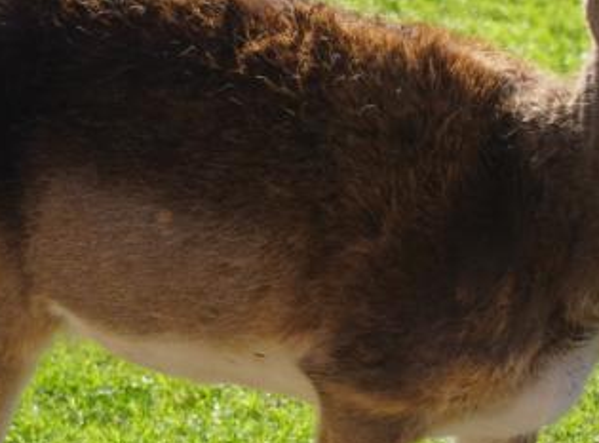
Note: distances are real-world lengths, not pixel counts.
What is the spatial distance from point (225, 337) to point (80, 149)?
2.03ft

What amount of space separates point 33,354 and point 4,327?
0.14m

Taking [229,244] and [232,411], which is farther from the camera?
[232,411]

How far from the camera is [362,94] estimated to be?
200 inches

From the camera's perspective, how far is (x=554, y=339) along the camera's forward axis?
4875 millimetres

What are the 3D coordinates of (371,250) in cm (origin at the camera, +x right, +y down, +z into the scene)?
(18, 7, 490)

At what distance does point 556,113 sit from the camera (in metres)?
5.08

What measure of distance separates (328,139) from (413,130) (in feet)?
0.73

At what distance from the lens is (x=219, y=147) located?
501 cm

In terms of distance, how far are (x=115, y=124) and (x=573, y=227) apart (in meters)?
1.21

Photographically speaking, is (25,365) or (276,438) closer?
(25,365)

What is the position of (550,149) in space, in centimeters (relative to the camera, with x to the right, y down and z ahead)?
(65, -19, 502)

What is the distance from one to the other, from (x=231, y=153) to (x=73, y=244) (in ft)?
1.58

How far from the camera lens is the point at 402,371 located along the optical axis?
15.7ft

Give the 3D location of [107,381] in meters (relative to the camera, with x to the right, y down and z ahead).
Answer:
(-0.70, 0.59, 7.09)

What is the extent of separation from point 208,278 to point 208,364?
29 cm

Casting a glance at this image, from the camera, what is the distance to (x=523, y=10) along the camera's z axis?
999cm

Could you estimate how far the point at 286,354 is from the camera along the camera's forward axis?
16.6 feet

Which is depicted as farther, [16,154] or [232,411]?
[232,411]

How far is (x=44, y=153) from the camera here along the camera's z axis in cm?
503

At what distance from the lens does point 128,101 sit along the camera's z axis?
199 inches
